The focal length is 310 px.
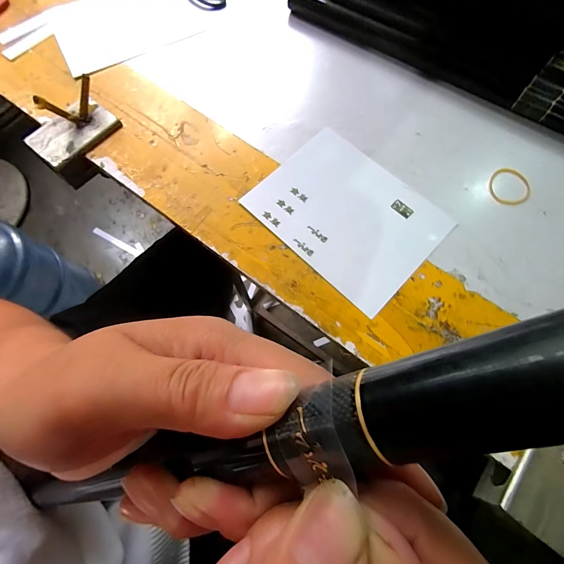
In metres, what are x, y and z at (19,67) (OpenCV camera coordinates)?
(-0.302, -0.247, 0.361)

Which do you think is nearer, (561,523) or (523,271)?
(561,523)

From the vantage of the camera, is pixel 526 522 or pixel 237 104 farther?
pixel 237 104

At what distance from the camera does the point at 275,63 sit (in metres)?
0.416

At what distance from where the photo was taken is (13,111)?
116.5 cm

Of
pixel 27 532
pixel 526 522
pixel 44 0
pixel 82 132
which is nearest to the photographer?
pixel 27 532

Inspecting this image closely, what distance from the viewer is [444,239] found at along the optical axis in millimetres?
290

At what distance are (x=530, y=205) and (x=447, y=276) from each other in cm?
11.6

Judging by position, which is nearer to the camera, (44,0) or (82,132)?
(82,132)

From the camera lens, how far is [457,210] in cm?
29.7

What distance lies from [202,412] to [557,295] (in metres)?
0.327

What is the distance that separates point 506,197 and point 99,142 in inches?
16.18

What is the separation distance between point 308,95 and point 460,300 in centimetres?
32.7

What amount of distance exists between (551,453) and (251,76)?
0.510m

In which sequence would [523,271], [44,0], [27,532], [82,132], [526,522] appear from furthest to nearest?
[44,0]
[82,132]
[523,271]
[526,522]
[27,532]

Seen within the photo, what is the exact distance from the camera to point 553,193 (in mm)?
305

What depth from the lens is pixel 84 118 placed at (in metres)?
0.323

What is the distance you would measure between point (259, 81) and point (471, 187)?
1.001ft

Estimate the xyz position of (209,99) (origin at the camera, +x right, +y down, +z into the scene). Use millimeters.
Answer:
(-99, -249, 428)

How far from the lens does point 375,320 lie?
269 mm

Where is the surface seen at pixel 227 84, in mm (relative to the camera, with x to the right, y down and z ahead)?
(-74, -265, 422)

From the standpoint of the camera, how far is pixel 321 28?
37.7 centimetres

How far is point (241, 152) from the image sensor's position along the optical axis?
1.054ft
